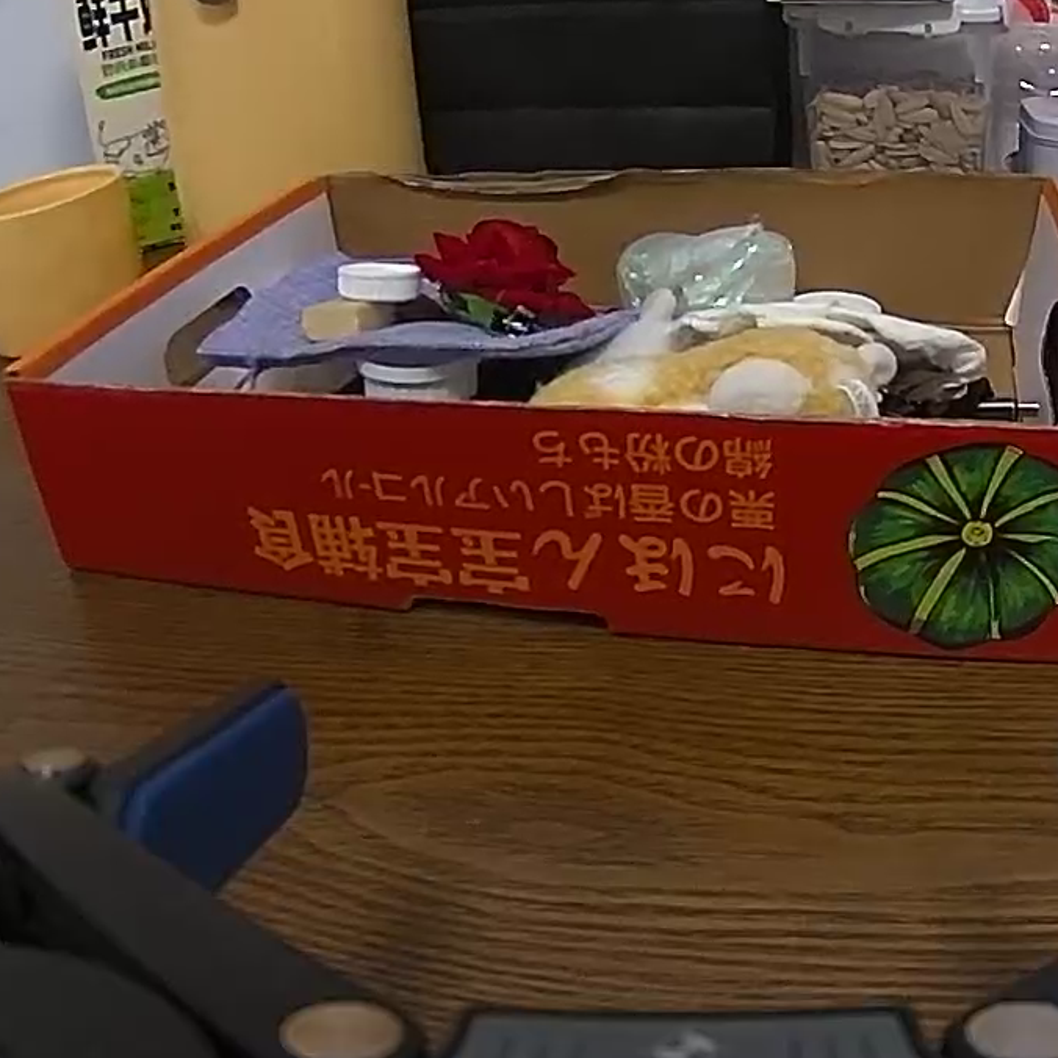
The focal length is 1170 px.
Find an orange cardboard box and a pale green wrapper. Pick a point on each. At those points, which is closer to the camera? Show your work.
Orange cardboard box: pixel (532, 526), depth ≈ 29.6 cm
Pale green wrapper: pixel (705, 260), depth ≈ 42.2 cm
Comparison: 29.6 < 42.2
Closer to the camera: orange cardboard box
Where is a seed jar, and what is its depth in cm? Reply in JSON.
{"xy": [900, 96], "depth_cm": 60.6}
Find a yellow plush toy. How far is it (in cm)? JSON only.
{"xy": [736, 370], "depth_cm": 28.9}
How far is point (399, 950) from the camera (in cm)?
21.7
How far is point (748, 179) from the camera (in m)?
0.47
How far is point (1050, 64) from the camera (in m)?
0.66
